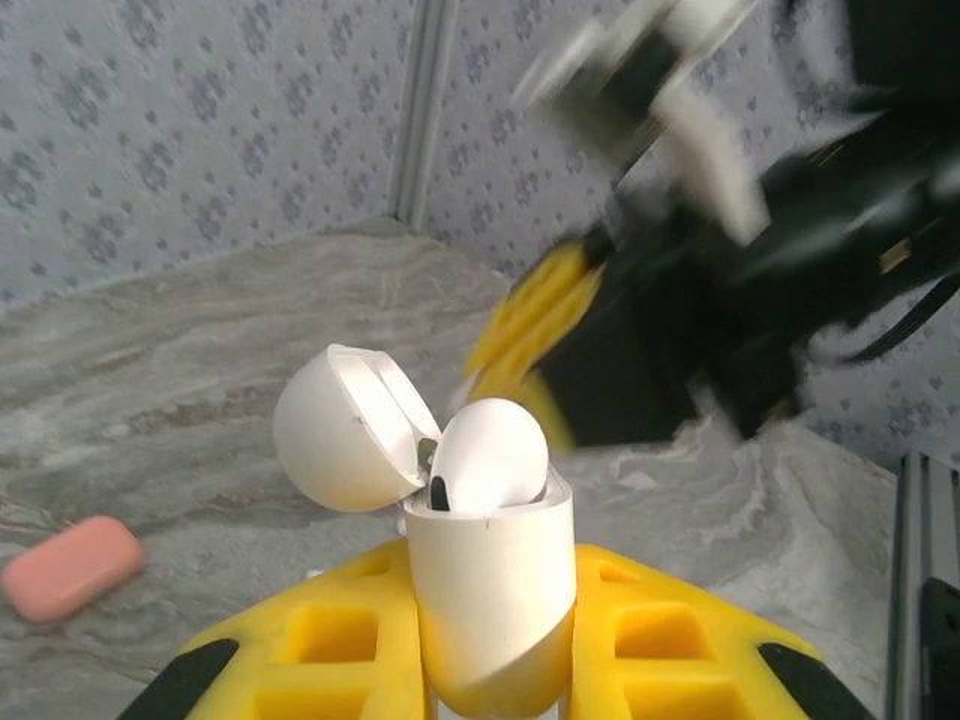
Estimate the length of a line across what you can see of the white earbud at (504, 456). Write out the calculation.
Real span ~ 1.5 cm
Opposite edges: (434, 456), (548, 456)
Span in pixels = 548 - 434 = 114 px
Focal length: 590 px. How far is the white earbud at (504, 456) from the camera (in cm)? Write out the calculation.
Depth = focal length * real span / span in pixels = 590 * 1.5 / 114 = 7.8 cm
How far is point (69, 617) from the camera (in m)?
0.306
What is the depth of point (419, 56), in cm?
79.7
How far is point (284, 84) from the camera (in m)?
0.657
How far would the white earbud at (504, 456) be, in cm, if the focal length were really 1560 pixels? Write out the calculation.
Depth = focal length * real span / span in pixels = 1560 * 1.5 / 114 = 20.5 cm
